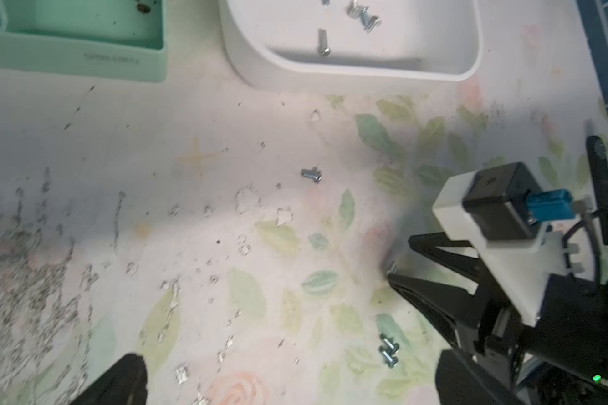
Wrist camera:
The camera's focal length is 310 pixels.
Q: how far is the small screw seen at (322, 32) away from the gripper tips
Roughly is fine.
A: 28 cm
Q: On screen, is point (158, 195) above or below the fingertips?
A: above
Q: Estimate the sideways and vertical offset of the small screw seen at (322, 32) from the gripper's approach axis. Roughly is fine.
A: right by 3 cm / up by 7 cm
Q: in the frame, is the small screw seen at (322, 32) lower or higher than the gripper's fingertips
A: higher
